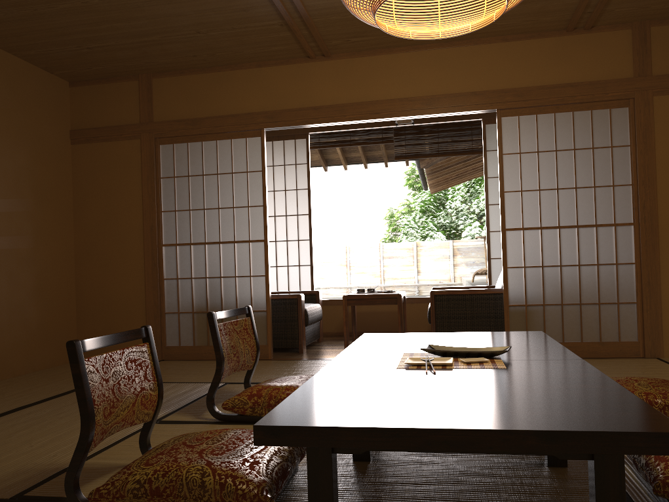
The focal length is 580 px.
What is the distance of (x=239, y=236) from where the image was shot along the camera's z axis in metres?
9.39

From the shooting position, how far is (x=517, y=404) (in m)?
1.56

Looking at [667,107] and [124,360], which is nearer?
[124,360]

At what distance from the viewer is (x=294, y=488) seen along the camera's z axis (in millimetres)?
1953

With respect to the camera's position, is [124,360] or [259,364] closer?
[124,360]

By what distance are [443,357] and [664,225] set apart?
282cm

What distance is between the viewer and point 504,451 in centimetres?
132

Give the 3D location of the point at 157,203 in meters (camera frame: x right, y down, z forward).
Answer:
(-1.54, -0.41, 5.08)

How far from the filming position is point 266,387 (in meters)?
2.88

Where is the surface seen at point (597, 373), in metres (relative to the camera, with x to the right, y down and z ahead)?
(0.88, 0.41, 1.94)

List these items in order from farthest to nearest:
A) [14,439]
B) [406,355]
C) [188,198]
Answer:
[188,198]
[14,439]
[406,355]

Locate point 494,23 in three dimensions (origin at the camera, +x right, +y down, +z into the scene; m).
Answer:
(1.17, -1.67, 4.30)

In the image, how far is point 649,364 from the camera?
4.01 meters

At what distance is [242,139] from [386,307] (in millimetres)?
3798

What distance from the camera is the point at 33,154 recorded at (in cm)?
475

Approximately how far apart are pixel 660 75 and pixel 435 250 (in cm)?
807

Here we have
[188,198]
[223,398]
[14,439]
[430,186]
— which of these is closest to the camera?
[14,439]

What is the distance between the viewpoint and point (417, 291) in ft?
29.3

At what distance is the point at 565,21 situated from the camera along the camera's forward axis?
4.31 metres

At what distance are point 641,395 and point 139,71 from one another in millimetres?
4497

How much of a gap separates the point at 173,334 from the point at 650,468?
7.75 m

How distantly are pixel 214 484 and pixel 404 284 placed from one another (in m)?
10.7

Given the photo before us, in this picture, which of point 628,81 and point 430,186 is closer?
point 628,81
